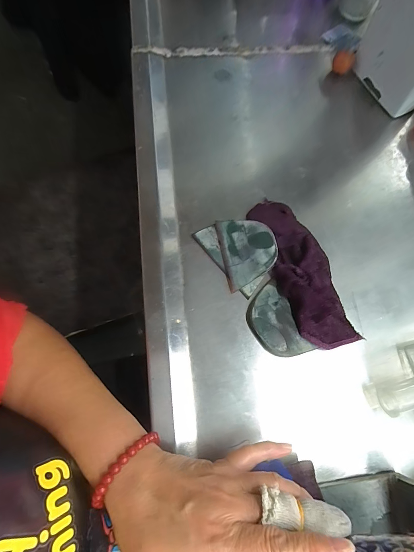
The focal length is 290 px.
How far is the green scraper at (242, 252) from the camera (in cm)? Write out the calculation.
Opposite edges: (239, 220), (239, 291)
Actual size ≈ 8.0 cm
Apparent size = 291 − 220 = 71 px
Distance from the camera = focal length × actual size ÷ apparent size = 290 × 8.0 ÷ 71 = 32.7 cm
